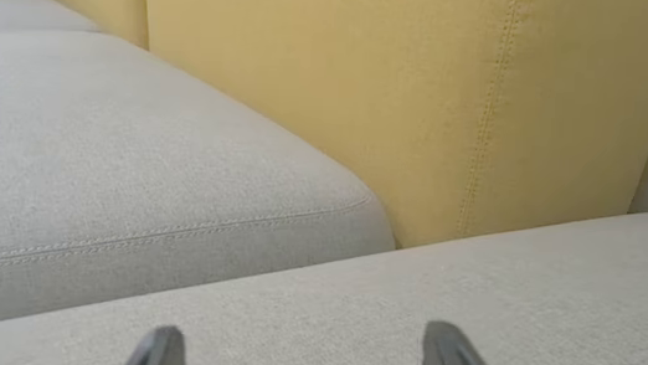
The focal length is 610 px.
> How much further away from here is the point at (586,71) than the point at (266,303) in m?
0.292
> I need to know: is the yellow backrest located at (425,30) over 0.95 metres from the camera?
No
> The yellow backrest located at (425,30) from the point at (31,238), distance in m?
0.432
